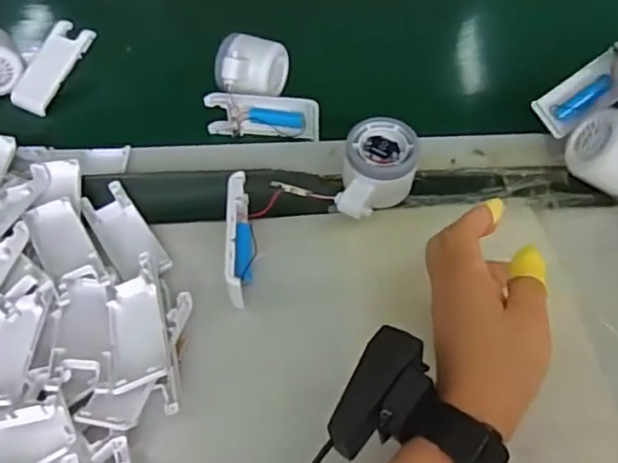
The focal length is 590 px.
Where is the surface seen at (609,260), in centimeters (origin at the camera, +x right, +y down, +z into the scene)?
(22.3, 2.2, 43.4)

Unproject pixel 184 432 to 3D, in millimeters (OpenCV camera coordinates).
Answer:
(-83, 135, 392)

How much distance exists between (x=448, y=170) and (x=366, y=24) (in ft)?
1.425

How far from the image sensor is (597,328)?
16.56 inches

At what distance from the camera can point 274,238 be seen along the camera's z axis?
0.458 m

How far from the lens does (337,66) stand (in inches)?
35.22

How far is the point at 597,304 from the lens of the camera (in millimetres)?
427

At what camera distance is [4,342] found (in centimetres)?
41.2

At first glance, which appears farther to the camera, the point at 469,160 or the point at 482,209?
the point at 469,160

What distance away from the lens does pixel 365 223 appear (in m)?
0.454

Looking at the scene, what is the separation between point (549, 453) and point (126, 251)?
0.334 m

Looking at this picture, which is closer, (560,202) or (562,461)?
(562,461)

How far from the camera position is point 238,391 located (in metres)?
0.413

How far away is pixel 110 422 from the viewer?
1.202ft

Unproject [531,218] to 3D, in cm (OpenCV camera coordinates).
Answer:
(17.8, -1.1, 47.0)

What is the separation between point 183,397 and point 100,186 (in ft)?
0.672

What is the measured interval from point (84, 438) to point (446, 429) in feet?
0.751

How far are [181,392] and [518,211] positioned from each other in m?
0.298

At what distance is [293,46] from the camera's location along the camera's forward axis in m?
0.884

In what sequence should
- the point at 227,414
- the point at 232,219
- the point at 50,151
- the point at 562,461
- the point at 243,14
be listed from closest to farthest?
the point at 562,461, the point at 227,414, the point at 232,219, the point at 50,151, the point at 243,14

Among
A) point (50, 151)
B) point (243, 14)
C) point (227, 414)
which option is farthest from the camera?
point (243, 14)

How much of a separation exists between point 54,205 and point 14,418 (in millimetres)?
176

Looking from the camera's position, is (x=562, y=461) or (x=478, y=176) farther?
(x=478, y=176)
